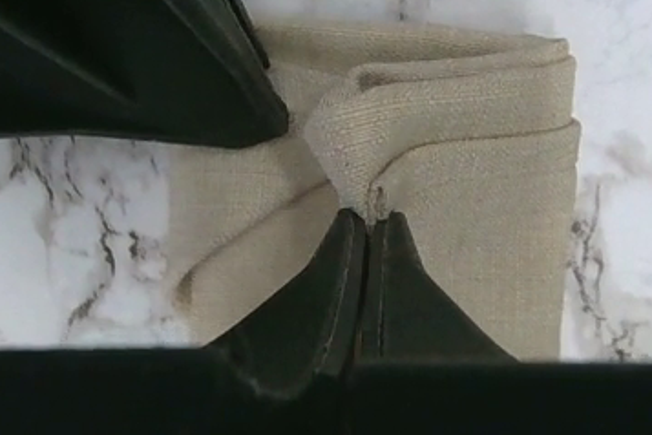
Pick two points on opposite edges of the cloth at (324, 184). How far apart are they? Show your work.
Physical size: about 9.9 cm
Edge pixels: (172, 176), (571, 197)
Apparent size = sqrt((571 - 172)^2 + (197 - 176)^2) = 400 px
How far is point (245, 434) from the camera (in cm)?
4.4
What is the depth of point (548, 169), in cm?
16.6
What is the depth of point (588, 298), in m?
0.20
